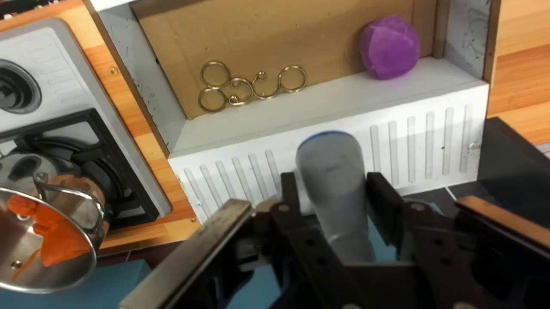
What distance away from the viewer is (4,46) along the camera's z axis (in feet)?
0.81

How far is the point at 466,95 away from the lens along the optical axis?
303mm

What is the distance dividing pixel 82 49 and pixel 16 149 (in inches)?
4.26

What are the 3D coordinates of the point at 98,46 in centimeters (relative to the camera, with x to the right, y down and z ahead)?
(-14.9, -9.1, 26.5)

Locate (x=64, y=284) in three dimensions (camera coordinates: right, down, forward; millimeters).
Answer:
(-189, 115, 280)

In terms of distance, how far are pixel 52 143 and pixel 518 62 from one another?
425mm

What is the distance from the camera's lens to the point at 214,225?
111 mm

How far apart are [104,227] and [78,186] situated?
1.68 inches

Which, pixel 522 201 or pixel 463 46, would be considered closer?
pixel 522 201

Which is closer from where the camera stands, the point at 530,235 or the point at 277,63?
the point at 530,235

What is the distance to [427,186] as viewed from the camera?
1.187 ft

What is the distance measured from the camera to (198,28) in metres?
0.34

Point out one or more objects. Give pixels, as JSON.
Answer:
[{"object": "spout", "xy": [333, 171]}]

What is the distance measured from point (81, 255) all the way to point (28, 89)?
0.488 feet

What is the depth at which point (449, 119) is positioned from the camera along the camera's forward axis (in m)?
0.32

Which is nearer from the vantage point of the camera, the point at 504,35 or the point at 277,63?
the point at 504,35

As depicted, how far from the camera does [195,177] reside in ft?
1.13

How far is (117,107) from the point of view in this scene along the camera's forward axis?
295 millimetres
